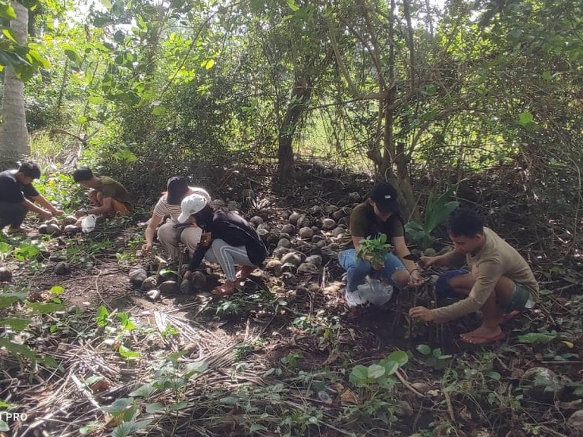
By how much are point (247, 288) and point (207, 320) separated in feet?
1.91

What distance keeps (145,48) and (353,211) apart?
2.58m

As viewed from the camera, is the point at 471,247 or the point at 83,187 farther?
the point at 83,187

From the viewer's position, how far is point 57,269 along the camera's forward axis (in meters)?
3.81

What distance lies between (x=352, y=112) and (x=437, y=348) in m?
2.89

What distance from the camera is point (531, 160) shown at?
12.0 feet

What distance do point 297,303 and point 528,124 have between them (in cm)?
209

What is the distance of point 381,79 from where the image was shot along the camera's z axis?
3.92 m

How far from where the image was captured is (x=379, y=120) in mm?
4098

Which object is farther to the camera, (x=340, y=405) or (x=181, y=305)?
(x=181, y=305)

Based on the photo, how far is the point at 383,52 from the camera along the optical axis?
422 cm

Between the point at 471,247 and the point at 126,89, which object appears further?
the point at 126,89

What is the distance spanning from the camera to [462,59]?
374 centimetres

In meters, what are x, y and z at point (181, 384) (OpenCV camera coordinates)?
(-0.57, 0.86, 2.27)

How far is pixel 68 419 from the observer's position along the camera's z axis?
7.31 feet

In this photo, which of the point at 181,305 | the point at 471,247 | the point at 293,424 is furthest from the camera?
the point at 181,305

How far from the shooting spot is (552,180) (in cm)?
366

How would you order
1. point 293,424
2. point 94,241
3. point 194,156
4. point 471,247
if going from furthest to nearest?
point 194,156
point 94,241
point 471,247
point 293,424

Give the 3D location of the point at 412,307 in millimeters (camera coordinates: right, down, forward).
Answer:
(832, 619, 3053)

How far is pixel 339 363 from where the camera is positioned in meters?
2.76

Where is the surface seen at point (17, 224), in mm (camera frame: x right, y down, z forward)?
(-2957, 66, 4718)

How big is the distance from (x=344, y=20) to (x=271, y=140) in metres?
2.06

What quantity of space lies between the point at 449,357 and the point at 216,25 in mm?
4290
